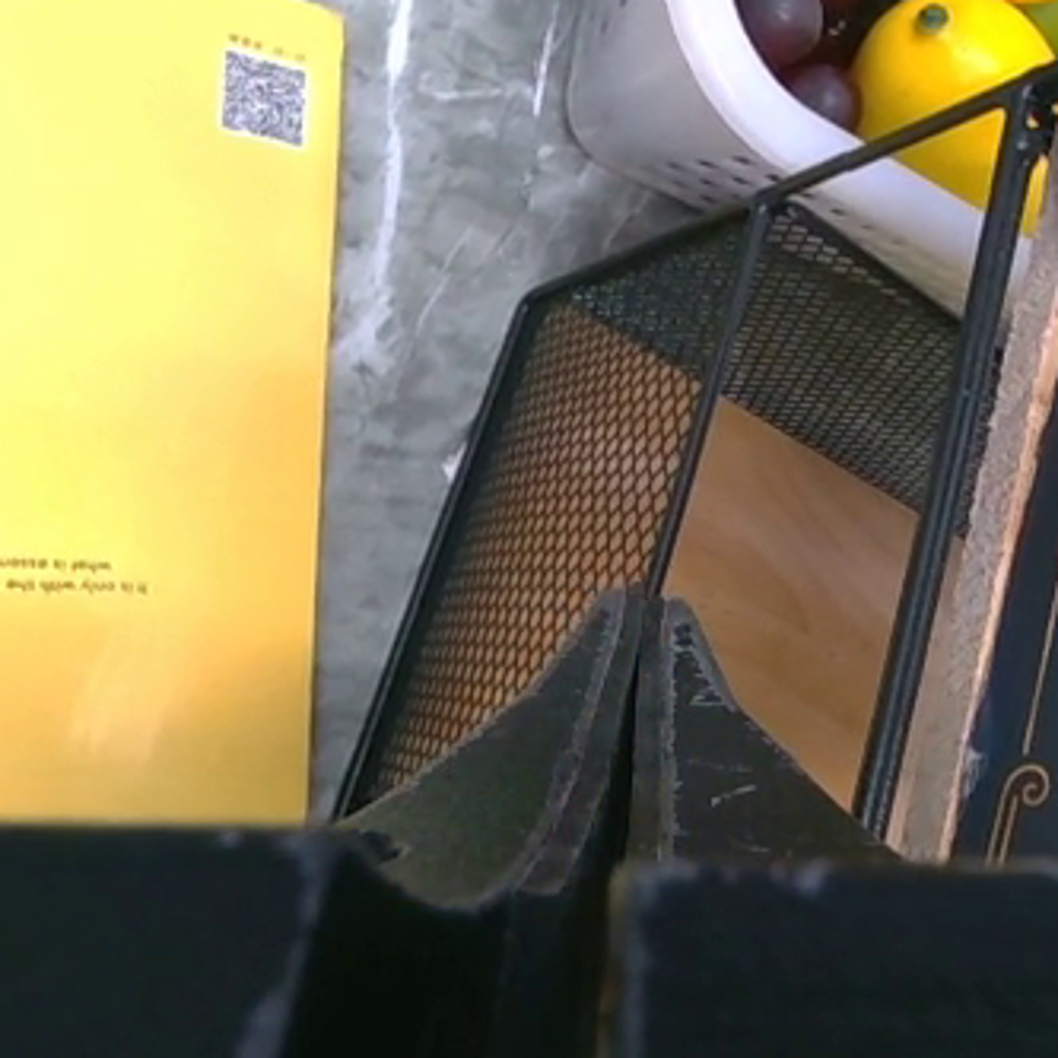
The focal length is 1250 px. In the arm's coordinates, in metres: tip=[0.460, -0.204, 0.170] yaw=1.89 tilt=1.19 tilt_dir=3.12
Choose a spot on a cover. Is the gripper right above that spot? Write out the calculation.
Cover: pixel (11, 157)
Going straight down, the gripper lands at: (238, 651)
Offset right in the picture ≈ -0.052 m
Offset up in the picture ≈ 0.091 m
Picture right, in the arm's axes = (cos(yaw), sin(yaw)) = (cos(1.89), sin(1.89)) = (-0.314, 0.949)
Picture up, in the arm's axes = (-sin(yaw), cos(yaw)) = (-0.949, -0.314)
Move = offset right · picture right + offset up · picture up = -0.052 · (-0.314, 0.949) + 0.091 · (-0.949, -0.314) = (-0.070, -0.078) m
New position = tip + move = (0.460, -0.204) + (-0.070, -0.078) = (0.390, -0.282) m
Distance to move = √((-0.070)² + (-0.078)²) = 0.105 m
Lined up (within 0.02 m)? 0.105 ≥ 0.02, so no
